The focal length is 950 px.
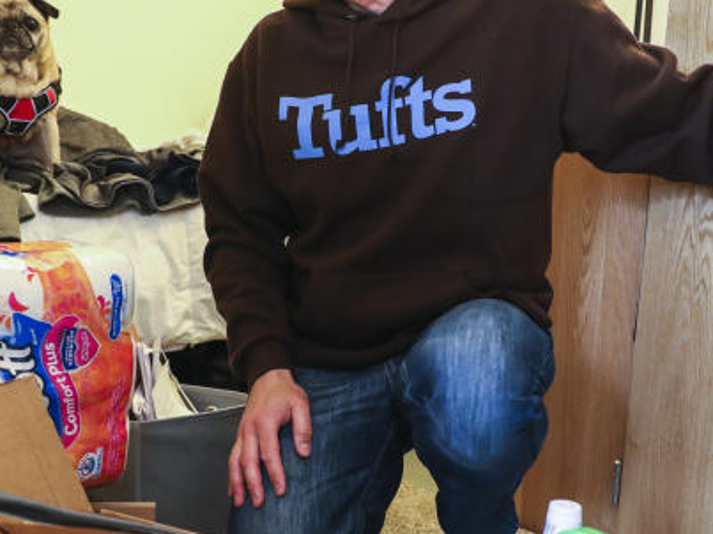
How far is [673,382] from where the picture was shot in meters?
1.42

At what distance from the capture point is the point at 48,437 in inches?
36.4

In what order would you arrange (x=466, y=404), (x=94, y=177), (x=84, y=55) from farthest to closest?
(x=84, y=55), (x=94, y=177), (x=466, y=404)

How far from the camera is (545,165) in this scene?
1.30 meters

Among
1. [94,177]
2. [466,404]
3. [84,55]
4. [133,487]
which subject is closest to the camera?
[466,404]

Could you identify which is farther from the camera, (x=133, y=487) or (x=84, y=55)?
(x=84, y=55)

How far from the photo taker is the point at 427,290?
50.0 inches

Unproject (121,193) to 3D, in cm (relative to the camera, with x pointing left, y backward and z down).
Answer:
(54, -218, -17)

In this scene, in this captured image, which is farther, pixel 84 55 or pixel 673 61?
pixel 84 55

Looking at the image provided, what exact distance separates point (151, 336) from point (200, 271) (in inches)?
7.9

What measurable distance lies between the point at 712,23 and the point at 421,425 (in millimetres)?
719

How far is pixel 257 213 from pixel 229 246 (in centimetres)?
6

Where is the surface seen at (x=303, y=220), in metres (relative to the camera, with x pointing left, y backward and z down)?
(0.08, -1.39, -0.07)

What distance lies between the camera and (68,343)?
131 cm

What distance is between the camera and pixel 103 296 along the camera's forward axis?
1.38 meters

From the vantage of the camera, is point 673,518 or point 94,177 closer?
point 673,518

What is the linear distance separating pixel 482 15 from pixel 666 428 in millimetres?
665

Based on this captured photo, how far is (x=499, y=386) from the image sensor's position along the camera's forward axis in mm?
1172

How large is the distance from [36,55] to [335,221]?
1.39 metres

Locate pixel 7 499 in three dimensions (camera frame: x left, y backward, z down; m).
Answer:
(0.26, -0.70, 0.17)

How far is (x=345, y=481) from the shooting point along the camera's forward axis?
1.24m

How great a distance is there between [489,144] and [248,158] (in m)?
0.36

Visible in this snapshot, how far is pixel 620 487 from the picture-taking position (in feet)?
4.89
